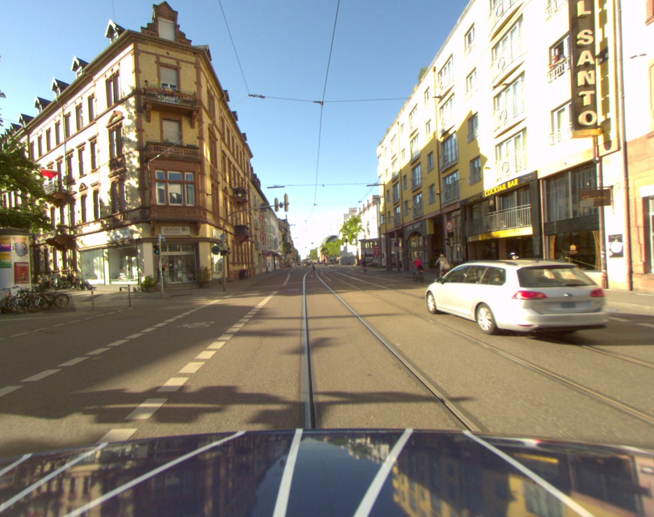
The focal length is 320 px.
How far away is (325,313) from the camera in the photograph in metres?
10.5

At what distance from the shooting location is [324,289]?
767 inches

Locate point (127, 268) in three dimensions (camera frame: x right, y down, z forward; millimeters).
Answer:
(-14517, 757, 22193)

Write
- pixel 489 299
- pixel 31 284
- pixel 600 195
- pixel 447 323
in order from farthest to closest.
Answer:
pixel 31 284
pixel 600 195
pixel 447 323
pixel 489 299

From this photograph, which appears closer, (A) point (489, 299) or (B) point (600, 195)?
(A) point (489, 299)

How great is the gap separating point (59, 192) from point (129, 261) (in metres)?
9.84

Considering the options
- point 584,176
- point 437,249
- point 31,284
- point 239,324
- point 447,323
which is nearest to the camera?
point 447,323

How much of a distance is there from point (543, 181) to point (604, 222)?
3797 millimetres

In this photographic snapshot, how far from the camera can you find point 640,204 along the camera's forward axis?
11.8m

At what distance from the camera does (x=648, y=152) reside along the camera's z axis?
11446 mm

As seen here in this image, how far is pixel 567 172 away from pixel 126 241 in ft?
79.5

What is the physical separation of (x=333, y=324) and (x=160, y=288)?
16.2 m

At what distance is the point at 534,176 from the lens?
1625 cm

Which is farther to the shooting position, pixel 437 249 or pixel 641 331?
pixel 437 249

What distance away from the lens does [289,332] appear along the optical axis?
25.4ft

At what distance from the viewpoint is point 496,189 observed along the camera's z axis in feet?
63.5

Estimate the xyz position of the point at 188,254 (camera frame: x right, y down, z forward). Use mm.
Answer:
(-10029, -296, 22417)

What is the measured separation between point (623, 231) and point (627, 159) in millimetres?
2432

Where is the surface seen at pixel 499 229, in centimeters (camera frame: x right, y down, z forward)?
(959, -160, 1946)

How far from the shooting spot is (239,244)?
106 ft

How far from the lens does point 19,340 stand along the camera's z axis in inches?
314

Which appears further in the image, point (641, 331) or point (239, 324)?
point (239, 324)

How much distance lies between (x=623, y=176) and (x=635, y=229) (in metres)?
1.84
